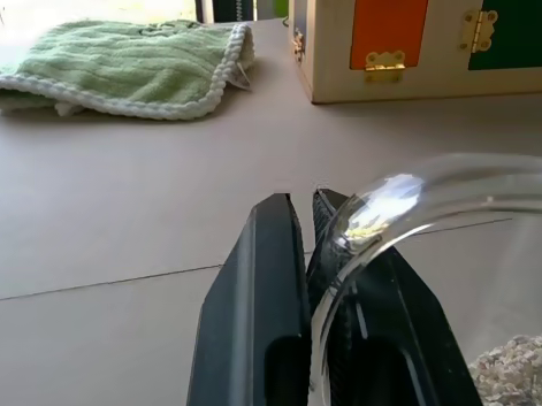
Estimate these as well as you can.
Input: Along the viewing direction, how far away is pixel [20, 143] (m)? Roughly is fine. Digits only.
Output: 0.30
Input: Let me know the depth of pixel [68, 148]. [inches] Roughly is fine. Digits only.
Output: 11
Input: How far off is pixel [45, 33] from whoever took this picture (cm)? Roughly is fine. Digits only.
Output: 36
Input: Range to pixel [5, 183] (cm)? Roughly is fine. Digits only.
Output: 26
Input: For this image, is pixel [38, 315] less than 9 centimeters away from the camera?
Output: nope
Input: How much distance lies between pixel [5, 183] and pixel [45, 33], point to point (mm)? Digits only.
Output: 172
